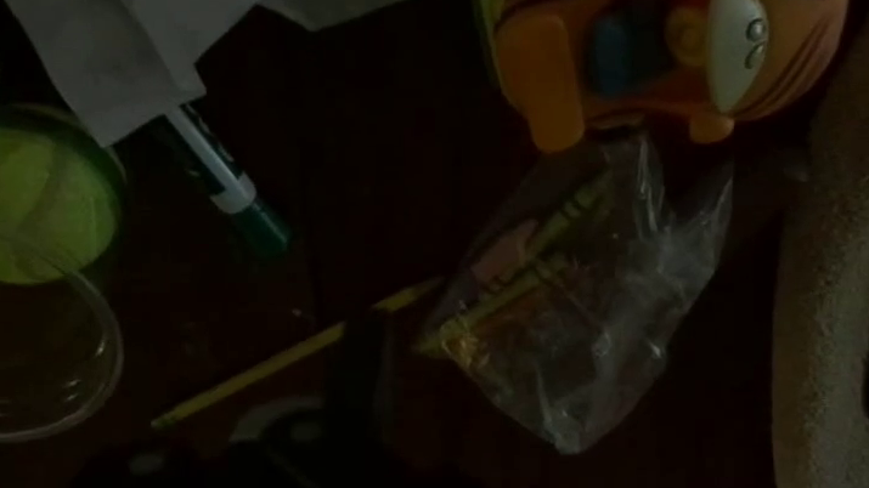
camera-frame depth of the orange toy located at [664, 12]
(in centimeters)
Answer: Roughly 27.6cm.
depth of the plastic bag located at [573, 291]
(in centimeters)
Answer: Roughly 37.7cm.
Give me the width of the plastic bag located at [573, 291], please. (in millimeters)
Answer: roughly 86mm
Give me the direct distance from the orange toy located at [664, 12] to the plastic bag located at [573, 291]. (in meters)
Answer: approx 0.140m
